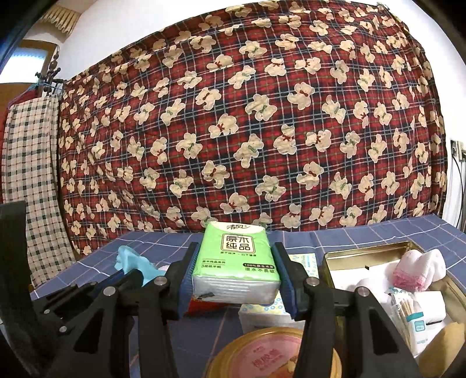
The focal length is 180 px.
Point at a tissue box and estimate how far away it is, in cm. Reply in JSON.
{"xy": [235, 269], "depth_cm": 9.1}
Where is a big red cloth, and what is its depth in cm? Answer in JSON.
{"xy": [300, 116], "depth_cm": 38.5}
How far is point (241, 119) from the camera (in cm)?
40.7
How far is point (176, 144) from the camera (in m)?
0.448
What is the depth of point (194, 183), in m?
0.473
